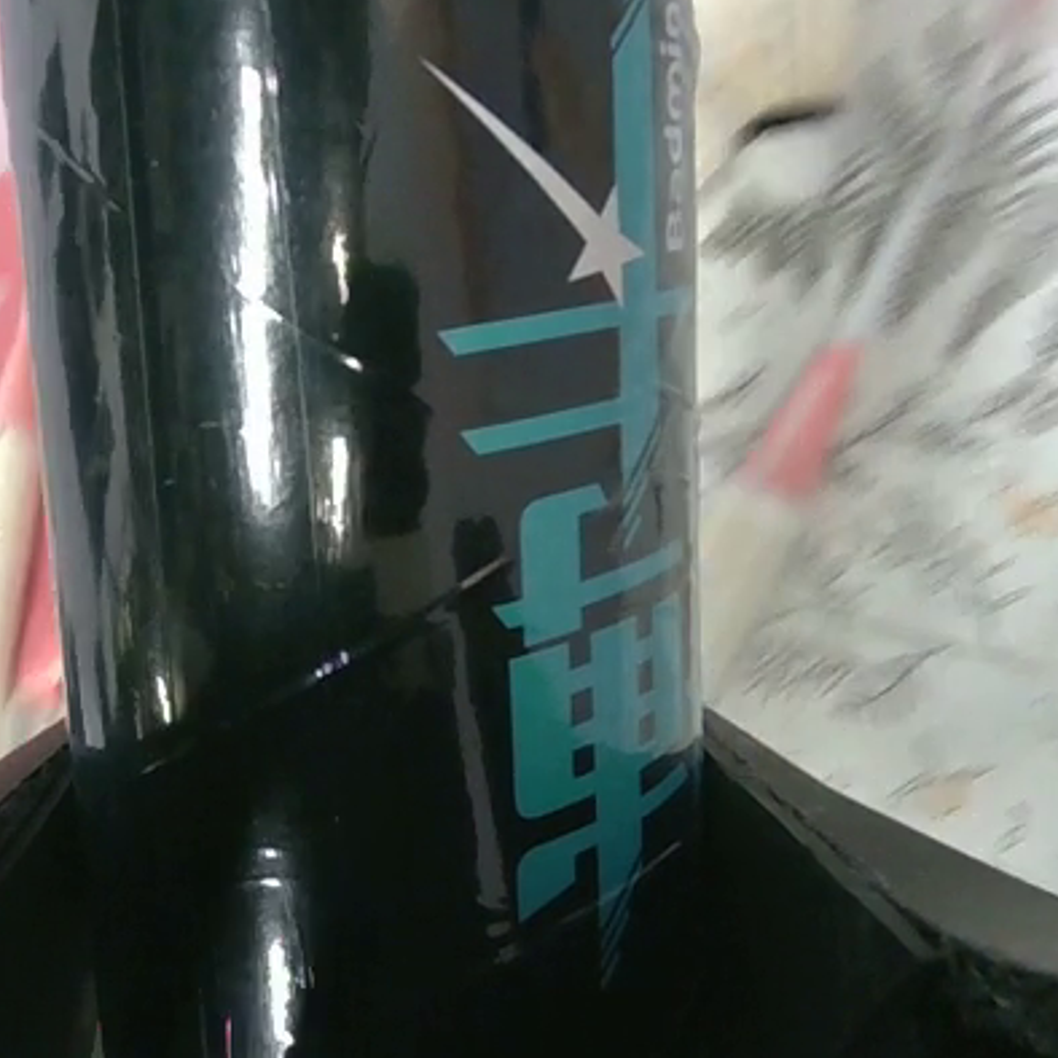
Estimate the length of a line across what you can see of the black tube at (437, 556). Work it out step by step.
True size ≈ 5.9 cm
Opposite edges: (55, 562), (691, 553)
Size in the image = √((691 − 55)² + (562 − 553)²) = 636 px
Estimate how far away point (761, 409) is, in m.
0.333
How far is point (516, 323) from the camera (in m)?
0.095
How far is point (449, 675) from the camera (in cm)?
9.6
